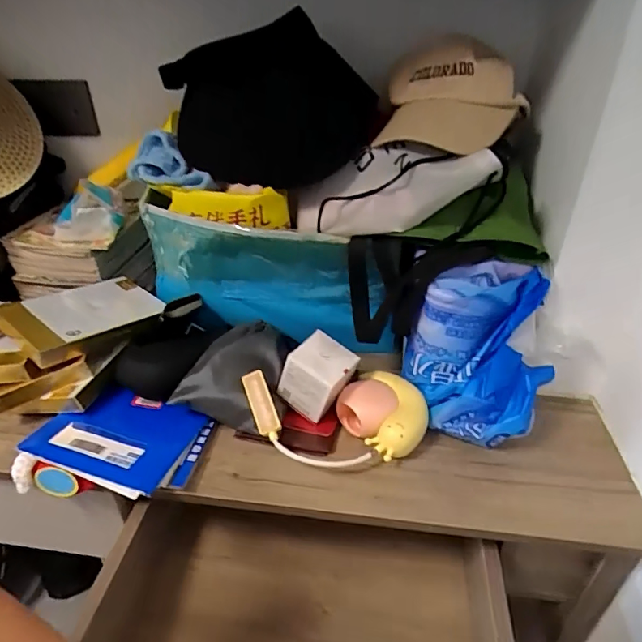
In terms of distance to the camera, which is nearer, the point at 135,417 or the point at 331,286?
the point at 135,417

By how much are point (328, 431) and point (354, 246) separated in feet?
0.764

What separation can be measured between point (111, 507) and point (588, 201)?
665mm

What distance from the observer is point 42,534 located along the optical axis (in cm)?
62.7

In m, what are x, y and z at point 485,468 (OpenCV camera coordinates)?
(0.187, 0.167, 0.534)

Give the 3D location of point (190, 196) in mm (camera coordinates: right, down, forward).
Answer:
(-169, -161, 606)

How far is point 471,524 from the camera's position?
0.480m

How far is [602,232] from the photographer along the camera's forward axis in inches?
20.76

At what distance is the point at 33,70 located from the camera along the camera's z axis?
31.30 inches

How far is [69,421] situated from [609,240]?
667 millimetres

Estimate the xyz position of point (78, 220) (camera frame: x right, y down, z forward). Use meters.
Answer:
(-0.366, -0.152, 0.708)

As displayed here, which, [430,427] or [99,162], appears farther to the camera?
[99,162]

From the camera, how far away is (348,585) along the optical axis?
1.932ft

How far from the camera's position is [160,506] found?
62.8 cm

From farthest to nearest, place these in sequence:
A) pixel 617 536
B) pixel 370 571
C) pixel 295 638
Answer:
pixel 370 571 > pixel 295 638 > pixel 617 536

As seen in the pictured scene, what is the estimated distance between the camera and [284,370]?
21.95 inches

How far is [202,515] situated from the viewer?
65.7cm

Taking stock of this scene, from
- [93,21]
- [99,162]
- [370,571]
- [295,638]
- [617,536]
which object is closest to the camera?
[617,536]

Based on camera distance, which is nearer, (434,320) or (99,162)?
(434,320)

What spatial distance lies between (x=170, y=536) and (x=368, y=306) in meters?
0.407

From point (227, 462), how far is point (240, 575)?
165mm

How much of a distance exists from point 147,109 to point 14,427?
1.589ft

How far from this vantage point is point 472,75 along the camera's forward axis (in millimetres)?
509
